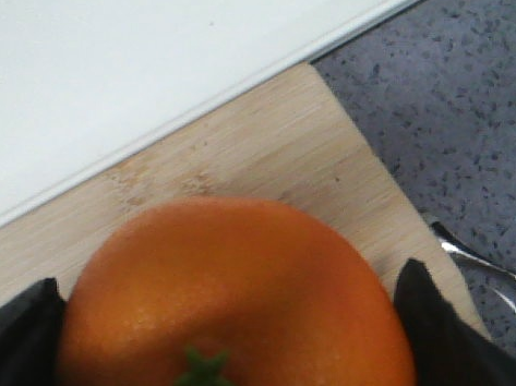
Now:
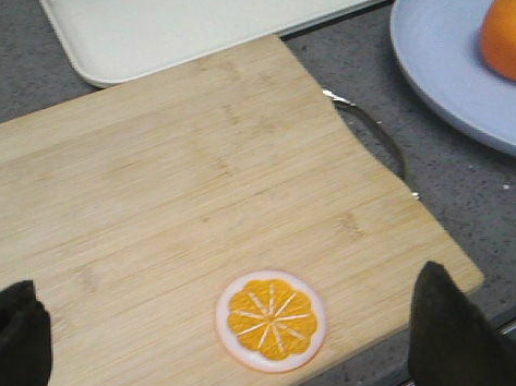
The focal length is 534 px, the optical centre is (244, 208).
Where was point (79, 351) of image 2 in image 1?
out of view
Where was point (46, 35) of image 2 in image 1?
out of view
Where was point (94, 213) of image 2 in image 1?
out of view
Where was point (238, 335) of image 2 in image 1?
out of view
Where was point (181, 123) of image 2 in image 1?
out of view
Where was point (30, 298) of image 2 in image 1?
on the gripper
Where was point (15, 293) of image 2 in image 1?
on the gripper
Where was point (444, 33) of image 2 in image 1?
out of view
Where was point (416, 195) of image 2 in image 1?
out of view
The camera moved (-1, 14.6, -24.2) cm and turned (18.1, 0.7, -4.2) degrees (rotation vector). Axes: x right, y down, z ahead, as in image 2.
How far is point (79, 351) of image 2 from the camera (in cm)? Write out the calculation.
Same point in image 1: out of view, so can't triangulate
Estimated depth ≈ 27.7 cm
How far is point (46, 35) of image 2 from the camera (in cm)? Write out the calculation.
Same point in image 1: out of view, so can't triangulate
Estimated depth ≈ 43.8 cm
